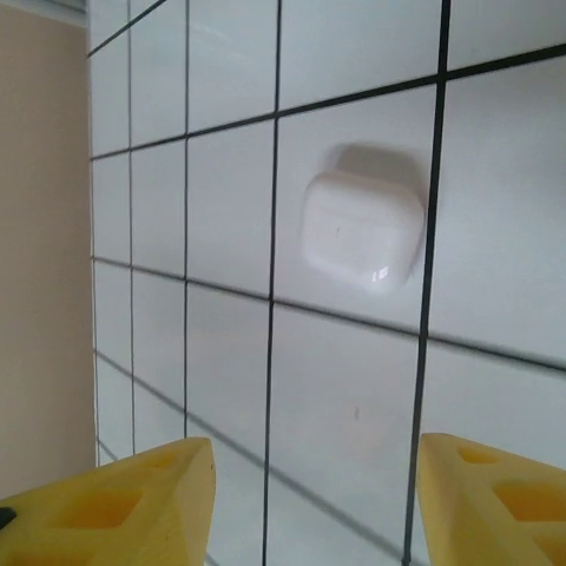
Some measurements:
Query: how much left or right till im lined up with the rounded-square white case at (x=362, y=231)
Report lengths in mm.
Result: 21 mm right.
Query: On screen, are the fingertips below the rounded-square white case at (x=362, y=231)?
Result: Yes.
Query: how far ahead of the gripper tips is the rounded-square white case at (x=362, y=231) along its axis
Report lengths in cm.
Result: 11.1 cm in the pointing direction.
